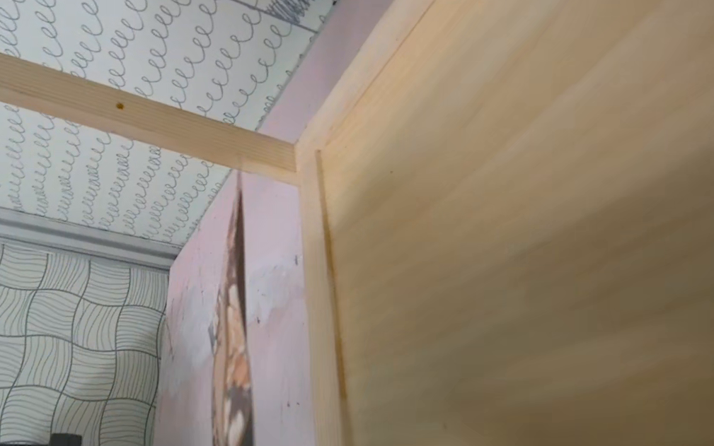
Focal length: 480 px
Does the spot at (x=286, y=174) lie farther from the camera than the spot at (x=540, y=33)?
yes
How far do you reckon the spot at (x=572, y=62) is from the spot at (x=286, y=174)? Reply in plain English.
They're about 14 cm apart.
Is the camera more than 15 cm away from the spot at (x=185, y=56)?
yes
